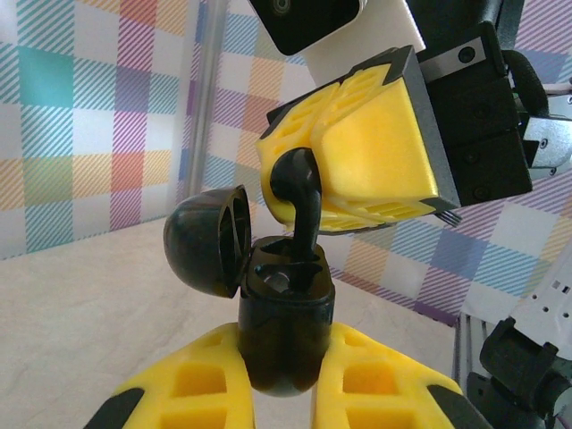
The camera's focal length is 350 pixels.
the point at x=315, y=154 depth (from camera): 0.085 m
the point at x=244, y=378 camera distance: 0.063 m
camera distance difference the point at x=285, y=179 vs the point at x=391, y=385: 0.021 m
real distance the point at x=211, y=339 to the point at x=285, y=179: 0.040 m
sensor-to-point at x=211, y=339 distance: 0.078 m
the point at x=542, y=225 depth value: 0.652 m
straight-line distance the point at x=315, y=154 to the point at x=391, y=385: 0.052 m
